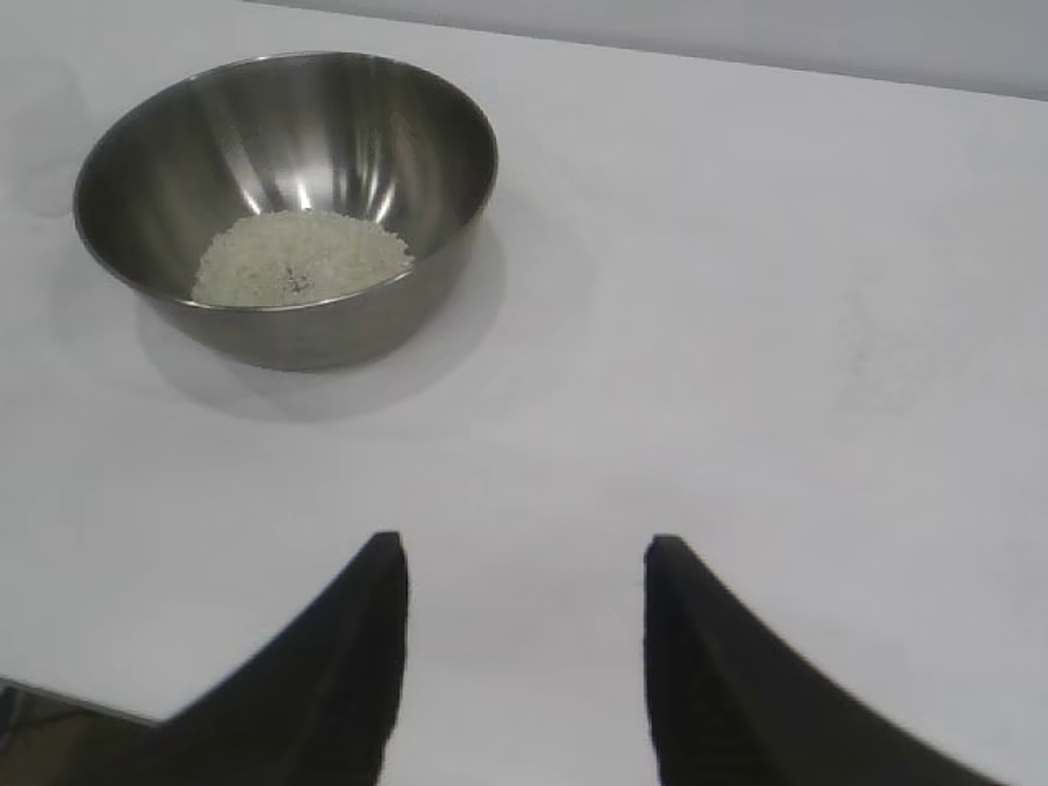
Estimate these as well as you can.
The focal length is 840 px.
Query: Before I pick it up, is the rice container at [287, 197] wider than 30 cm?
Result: no
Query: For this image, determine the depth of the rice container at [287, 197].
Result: 39.6 cm, roughly.
